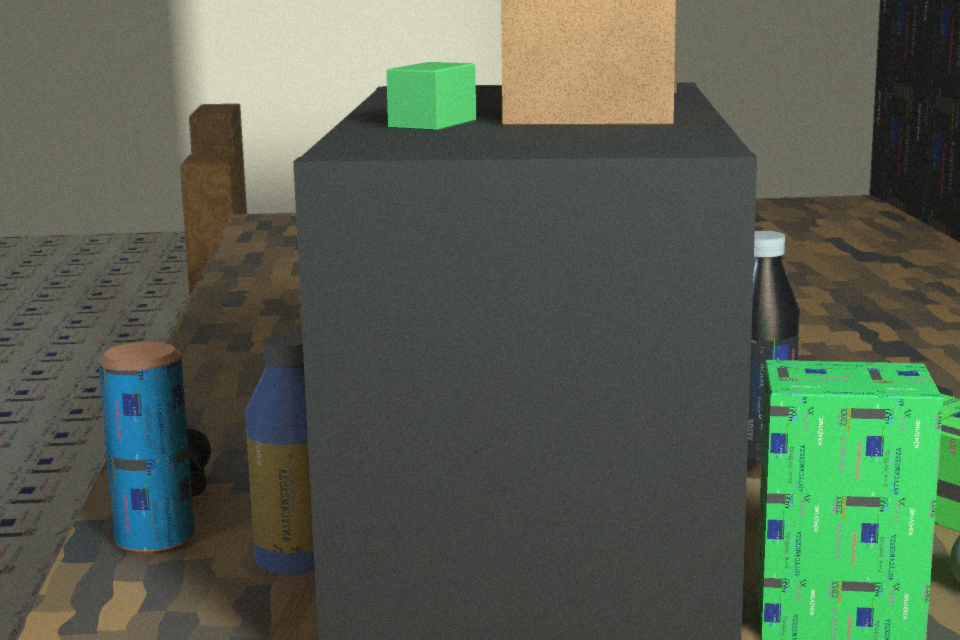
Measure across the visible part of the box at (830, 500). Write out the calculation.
True size ≈ 9.4 cm
Edge pixels: (760, 498), (935, 504)
Size in the image = √((935 − 760)² + (504 − 498)²) = 175 px
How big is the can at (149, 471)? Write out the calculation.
True size ≈ 14.0 cm
Edge pixels: (138, 342), (157, 553)
Size in the image = √((157 − 138)² + (553 − 342)²) = 212 px
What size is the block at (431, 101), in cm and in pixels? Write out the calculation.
True size ≈ 3.9 cm
Edge pixels: (431, 62), (431, 130)
Size in the image = 130 − 62 = 68 px
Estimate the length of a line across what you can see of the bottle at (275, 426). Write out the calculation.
True size ≈ 15.2 cm
Edge pixels: (271, 336), (284, 573)
Size in the image = √((284 − 271)² + (573 − 336)²) = 237 px
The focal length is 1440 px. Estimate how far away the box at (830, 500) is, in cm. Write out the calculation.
Distance = focal length × true size / size in the image = 1440 × 9.4 / 175 = 77.3 cm
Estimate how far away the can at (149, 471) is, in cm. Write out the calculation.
Distance = focal length × true size / size in the image = 1440 × 14.0 / 212 = 95.1 cm
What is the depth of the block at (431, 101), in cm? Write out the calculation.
Distance = focal length × true size / size in the image = 1440 × 3.9 / 68 = 82.6 cm
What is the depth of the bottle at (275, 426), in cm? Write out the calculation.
Distance = focal length × true size / size in the image = 1440 × 15.2 / 237 = 92.4 cm
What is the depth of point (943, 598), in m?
0.873
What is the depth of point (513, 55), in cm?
80.7
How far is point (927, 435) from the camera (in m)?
0.780
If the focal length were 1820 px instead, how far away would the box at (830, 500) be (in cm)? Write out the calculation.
Distance = focal length × true size / size in the image = 1820 × 9.4 / 175 = 97.8 cm
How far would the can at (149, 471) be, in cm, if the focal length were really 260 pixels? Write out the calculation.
Distance = focal length × true size / size in the image = 260 × 14.0 / 212 = 17.2 cm
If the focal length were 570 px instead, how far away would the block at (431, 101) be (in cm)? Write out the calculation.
Distance = focal length × true size / size in the image = 570 × 3.9 / 68 = 32.7 cm
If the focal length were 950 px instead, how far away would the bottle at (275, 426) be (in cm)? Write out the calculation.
Distance = focal length × true size / size in the image = 950 × 15.2 / 237 = 60.9 cm
